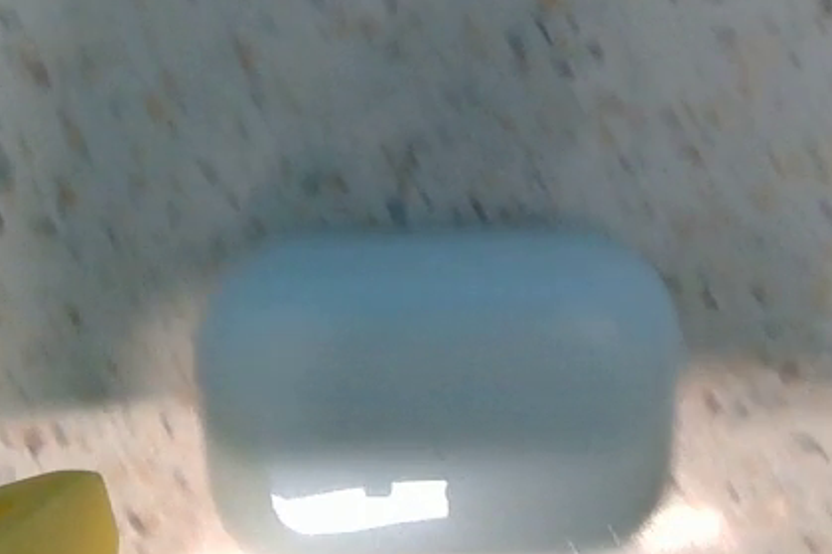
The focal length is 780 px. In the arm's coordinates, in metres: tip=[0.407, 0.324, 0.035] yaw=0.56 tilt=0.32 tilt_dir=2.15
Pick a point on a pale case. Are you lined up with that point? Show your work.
Pale case: at (437, 392)
Going straight down, the gripper lands at: (475, 511)
Offset right in the image ≈ -0.004 m
Offset up in the image ≈ 0.016 m
Image right, in the arm's axes = (cos(yaw), sin(yaw)) = (cos(0.56), sin(0.56)) = (0.847, 0.531)
Image up, in the arm's axes = (-sin(yaw), cos(yaw)) = (-0.531, 0.847)
Move = offset right × image right + offset up × image up = -0.004 × (0.847, 0.531) + 0.016 × (-0.531, 0.847) = (-0.012, 0.011) m
New position = tip + move = (0.407, 0.324) + (-0.012, 0.011) = (0.395, 0.335) m
Distance to move = √((-0.012)² + 0.011²) = 0.016 m
Lined up (within 0.02 m)? 0.016 < 0.02, so yes
